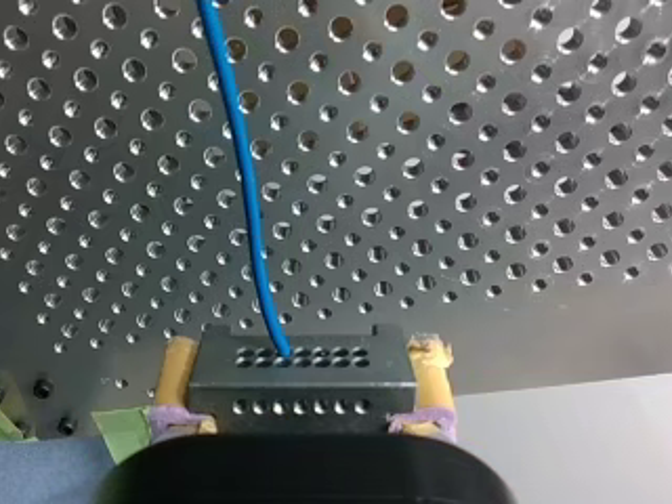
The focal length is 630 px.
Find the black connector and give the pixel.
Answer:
(301, 385)

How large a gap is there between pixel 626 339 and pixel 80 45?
277 millimetres

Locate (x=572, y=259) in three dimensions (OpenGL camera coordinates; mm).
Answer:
(105, -3, -290)

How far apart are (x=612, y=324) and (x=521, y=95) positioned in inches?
5.10

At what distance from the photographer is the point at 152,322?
1.013 ft

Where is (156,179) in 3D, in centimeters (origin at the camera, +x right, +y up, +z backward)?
(-7.6, 3.1, -26.4)

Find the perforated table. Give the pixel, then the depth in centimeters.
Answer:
(532,158), 26.1 centimeters

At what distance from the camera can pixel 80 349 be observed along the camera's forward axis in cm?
31.9

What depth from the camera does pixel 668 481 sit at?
391 millimetres

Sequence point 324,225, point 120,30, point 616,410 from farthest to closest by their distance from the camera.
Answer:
point 616,410, point 324,225, point 120,30

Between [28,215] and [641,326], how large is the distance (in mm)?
289

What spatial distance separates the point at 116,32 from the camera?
0.230m

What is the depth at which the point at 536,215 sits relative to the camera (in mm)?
278

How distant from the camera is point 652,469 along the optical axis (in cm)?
38.3

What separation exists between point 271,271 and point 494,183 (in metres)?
0.105

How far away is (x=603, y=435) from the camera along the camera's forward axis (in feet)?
1.197

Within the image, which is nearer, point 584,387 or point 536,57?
point 536,57

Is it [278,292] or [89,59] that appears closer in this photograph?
[89,59]

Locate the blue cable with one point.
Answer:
(246, 190)

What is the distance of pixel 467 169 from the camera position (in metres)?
0.264
